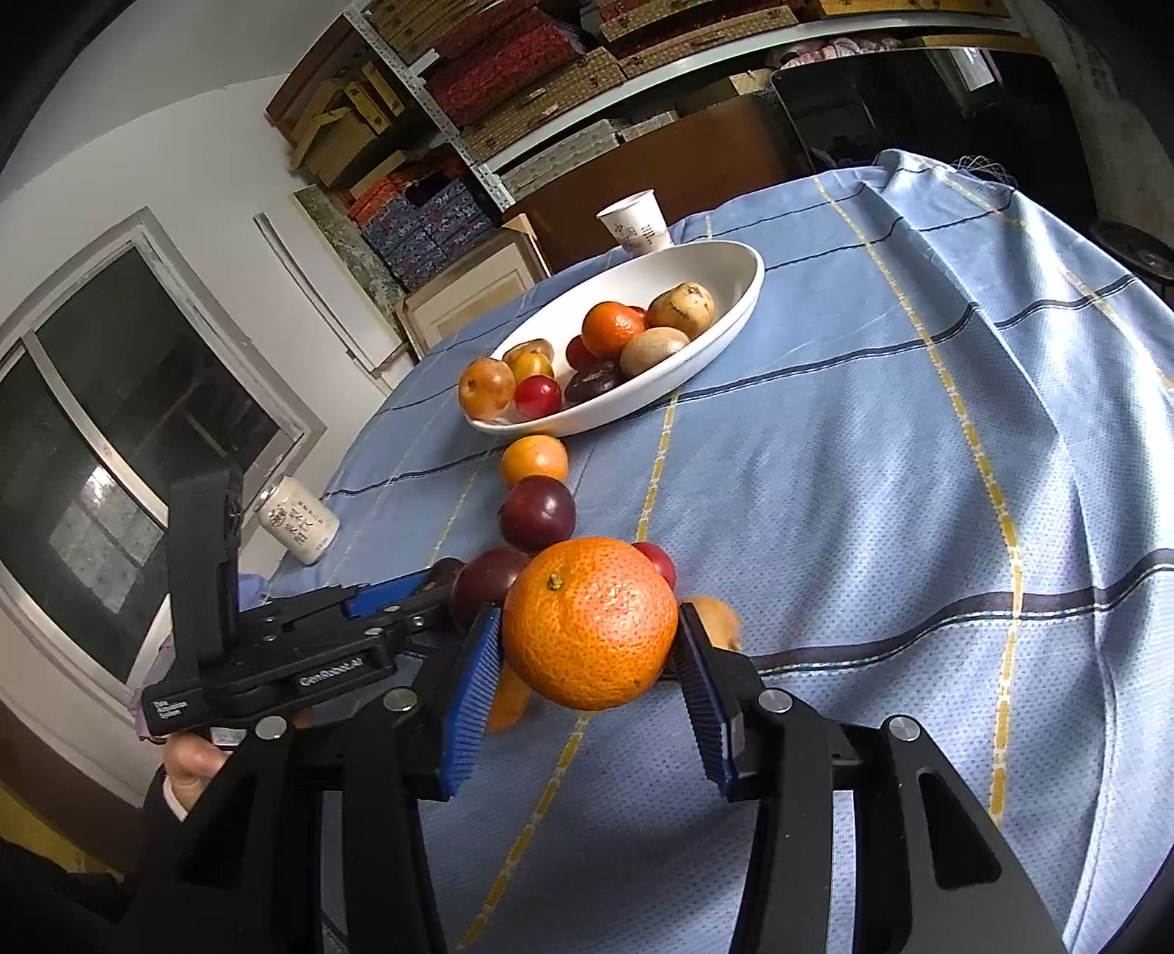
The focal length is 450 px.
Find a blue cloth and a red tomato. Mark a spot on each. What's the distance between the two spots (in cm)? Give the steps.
Blue cloth: at (919, 475), depth ≈ 14.7 cm
Red tomato: at (536, 398), depth ≈ 30.5 cm
Offset in the image plane ≈ 18.0 cm
Depth offset = 30.5 − 14.7 = 15.8 cm
Distance = √(offset in the image plane² + depth offset²) = √(18.0² + 15.8²) = 24.0 cm
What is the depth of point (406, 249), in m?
1.479
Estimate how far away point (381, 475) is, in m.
0.471
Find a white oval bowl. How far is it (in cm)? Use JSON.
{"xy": [731, 269], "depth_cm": 31.2}
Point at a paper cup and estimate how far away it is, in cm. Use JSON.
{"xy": [633, 220], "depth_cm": 43.9}
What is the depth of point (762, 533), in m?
0.175
